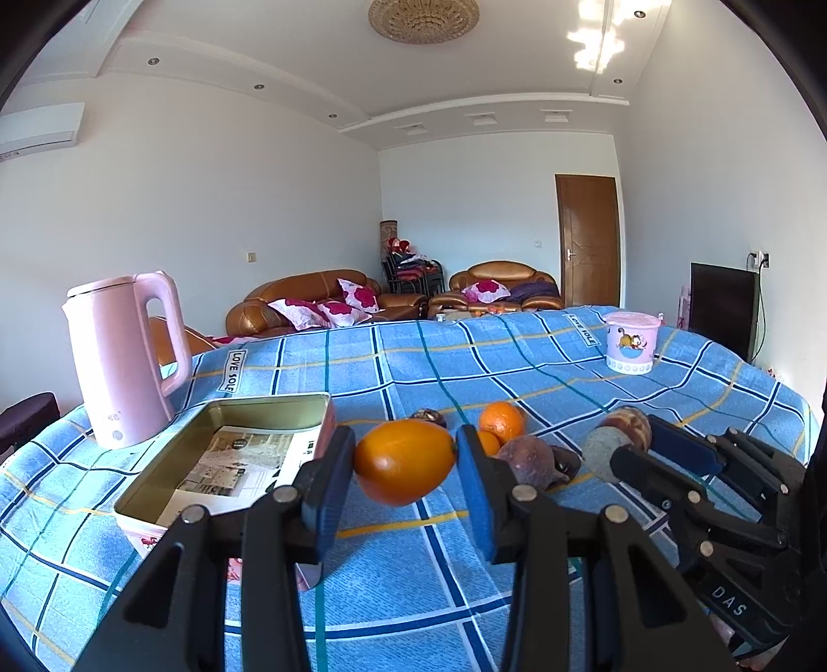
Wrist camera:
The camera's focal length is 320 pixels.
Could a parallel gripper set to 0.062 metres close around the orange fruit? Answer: Yes
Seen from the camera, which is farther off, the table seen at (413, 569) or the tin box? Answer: The tin box
